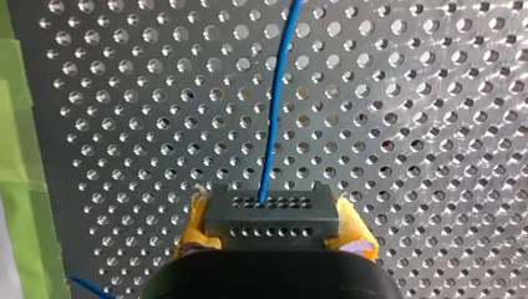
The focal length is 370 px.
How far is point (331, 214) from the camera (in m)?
0.124
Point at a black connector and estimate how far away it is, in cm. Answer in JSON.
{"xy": [272, 232], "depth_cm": 12.6}
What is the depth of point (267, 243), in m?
0.126
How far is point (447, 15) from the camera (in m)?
0.234
